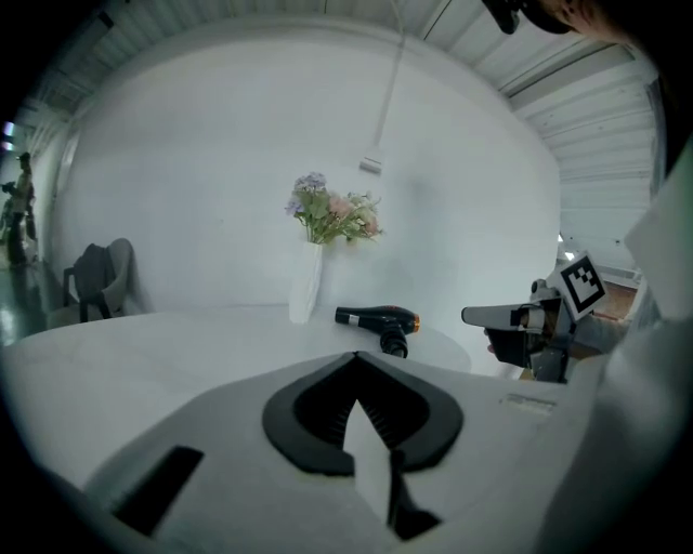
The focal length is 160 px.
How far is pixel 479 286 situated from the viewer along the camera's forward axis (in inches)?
29.59

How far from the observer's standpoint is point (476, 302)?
0.768m

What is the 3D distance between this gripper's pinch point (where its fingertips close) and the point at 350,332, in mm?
333

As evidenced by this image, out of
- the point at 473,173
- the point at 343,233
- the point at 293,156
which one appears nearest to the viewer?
the point at 343,233

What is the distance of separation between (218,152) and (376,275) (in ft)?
2.733

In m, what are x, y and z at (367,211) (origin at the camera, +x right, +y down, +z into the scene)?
(0.044, -0.147, 0.359)

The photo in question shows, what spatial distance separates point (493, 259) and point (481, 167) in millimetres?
513

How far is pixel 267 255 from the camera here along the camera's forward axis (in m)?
0.571

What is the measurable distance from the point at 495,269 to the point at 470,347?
1.632 feet

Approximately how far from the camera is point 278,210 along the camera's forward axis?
54.9cm

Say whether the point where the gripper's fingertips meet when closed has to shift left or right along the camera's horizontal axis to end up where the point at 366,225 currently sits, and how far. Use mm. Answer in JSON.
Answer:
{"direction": "right", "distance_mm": 34}

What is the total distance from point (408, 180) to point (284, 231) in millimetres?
539

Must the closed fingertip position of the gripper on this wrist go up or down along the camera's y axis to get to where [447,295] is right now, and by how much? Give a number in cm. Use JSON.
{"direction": "down", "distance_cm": 4.7}

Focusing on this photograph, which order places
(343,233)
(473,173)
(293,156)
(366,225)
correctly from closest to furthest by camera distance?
(366,225)
(343,233)
(293,156)
(473,173)

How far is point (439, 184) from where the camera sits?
621mm

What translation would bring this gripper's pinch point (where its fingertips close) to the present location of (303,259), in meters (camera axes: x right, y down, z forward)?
(-0.112, -0.092, 0.263)

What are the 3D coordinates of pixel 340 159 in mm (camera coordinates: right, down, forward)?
(-30, -444, 547)

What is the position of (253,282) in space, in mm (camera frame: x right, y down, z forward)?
(-365, 29, 580)

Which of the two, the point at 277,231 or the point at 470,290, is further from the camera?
the point at 470,290

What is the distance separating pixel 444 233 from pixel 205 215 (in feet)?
3.324

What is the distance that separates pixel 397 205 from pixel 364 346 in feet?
1.771

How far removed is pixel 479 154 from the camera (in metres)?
0.621

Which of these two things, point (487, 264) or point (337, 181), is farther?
point (487, 264)

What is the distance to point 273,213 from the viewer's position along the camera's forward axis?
54.8cm

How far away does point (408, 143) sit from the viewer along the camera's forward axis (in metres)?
0.569

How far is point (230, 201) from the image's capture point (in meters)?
0.511

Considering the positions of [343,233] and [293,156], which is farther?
[293,156]
